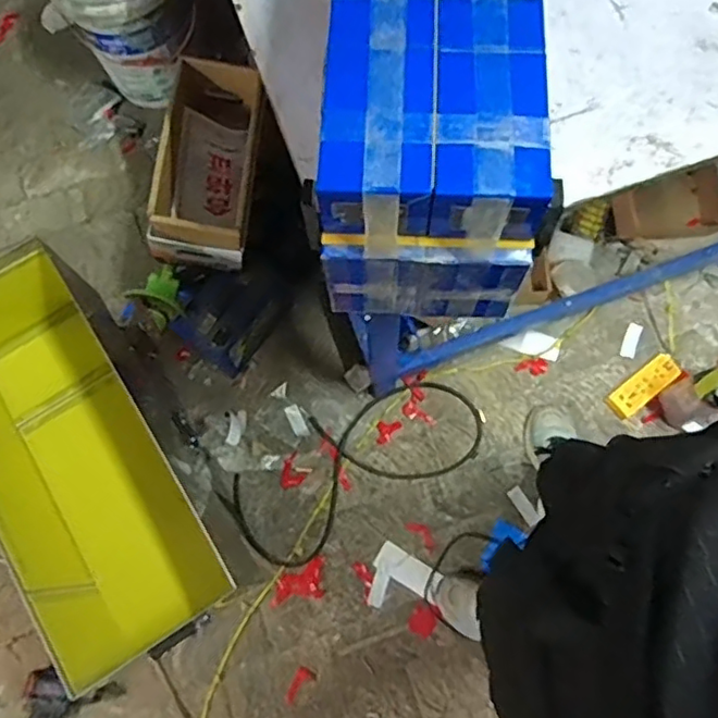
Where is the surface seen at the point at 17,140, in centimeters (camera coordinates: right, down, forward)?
(-90.2, -57.7, 170.2)

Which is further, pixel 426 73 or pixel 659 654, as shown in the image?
pixel 426 73

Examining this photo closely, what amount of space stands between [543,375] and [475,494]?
313mm

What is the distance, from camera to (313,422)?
1451mm

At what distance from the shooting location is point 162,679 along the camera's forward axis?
1.299 metres

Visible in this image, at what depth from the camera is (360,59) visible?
1.895 ft

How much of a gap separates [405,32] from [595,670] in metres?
0.530

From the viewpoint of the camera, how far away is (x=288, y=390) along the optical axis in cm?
148.7

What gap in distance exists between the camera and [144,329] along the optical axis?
135.2 centimetres

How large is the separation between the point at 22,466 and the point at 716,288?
151.4 centimetres

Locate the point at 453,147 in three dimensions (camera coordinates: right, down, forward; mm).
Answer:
(80, -181, 550)

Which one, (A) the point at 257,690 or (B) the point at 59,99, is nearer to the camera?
(A) the point at 257,690

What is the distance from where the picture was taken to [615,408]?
1.435 m

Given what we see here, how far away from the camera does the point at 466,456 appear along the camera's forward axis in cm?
142.9

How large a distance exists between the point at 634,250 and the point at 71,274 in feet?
4.084

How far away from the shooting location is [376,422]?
1.443m

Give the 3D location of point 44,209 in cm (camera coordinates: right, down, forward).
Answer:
(-79.0, -37.5, 161.6)

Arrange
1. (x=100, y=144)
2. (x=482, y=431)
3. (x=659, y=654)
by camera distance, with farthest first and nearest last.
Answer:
(x=100, y=144) > (x=482, y=431) > (x=659, y=654)

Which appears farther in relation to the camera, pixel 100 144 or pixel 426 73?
pixel 100 144

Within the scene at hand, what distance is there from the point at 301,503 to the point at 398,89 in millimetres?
1022

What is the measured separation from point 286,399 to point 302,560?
0.356 metres

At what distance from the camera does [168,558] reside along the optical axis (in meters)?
1.180

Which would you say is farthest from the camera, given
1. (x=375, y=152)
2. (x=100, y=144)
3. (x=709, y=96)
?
(x=100, y=144)
